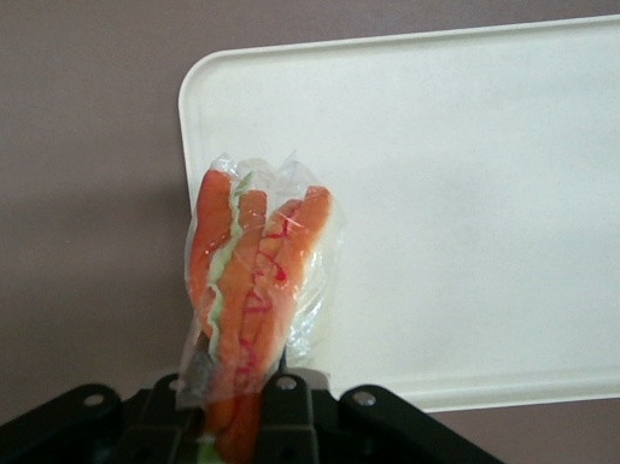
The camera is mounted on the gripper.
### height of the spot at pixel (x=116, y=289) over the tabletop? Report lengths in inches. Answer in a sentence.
It's 0.0 in up.

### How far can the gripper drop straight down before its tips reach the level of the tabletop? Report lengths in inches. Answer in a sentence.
The tips are 6.7 in up.

